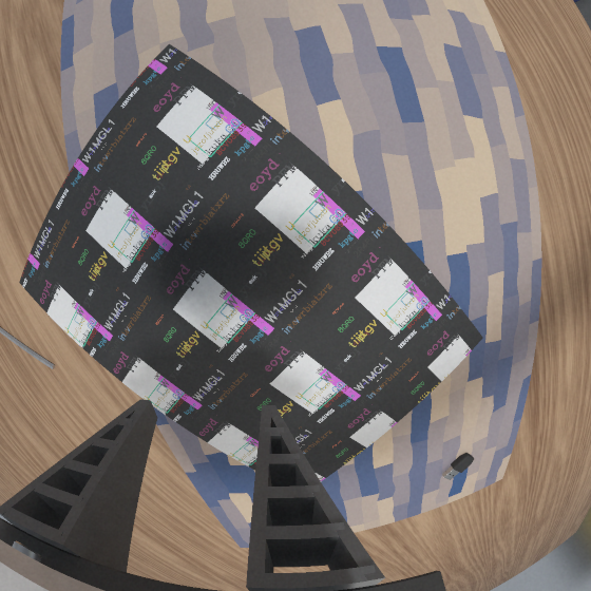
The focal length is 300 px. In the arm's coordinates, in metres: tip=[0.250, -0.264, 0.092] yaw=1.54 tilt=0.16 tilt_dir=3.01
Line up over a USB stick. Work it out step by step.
USB stick: at (458, 465)
Spot straight below the gripper: (235, 324)
Gap right in the picture: about 0.167 m
Gap up in the picture: about -0.143 m
Picture right, in the arm's axes = (cos(yaw), sin(yaw)) = (cos(1.54), sin(1.54)) = (0.031, 1.000)
Picture up, in the arm's axes = (-sin(yaw), cos(yaw)) = (-1.000, 0.031)
Move = gap right * picture right + gap up * picture up = 0.167 * (0.031, 1.000) + (-0.143) * (-1.000, 0.031) = (0.148, 0.163) m
Target = tip + move = (0.250, -0.264) + (0.148, 0.163) = (0.398, -0.101) m
Distance to move = sqrt(0.148^2 + 0.163^2) = 0.220 m
Lined up to begin with (within 0.02 m)? 0.220 >= 0.02, so no
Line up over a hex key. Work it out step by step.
Hex key: at (26, 348)
Spot straight below the gripper: (235, 324)
Gap right in the picture: about -0.169 m
Gap up in the picture: about -0.026 m
Picture right, in the arm's axes = (cos(yaw), sin(yaw)) = (cos(1.54), sin(1.54)) = (0.031, 1.000)
Picture up, in the arm's axes = (-sin(yaw), cos(yaw)) = (-1.000, 0.031)
Move = gap right * picture right + gap up * picture up = -0.169 * (0.031, 1.000) + (-0.026) * (-1.000, 0.031) = (0.021, -0.170) m
Target = tip + move = (0.250, -0.264) + (0.021, -0.170) = (0.271, -0.434) m
Distance to move = sqrt(0.021^2 + (-0.170)^2) = 0.171 m
Lined up to begin with (within 0.02 m)? 0.171 >= 0.02, so no
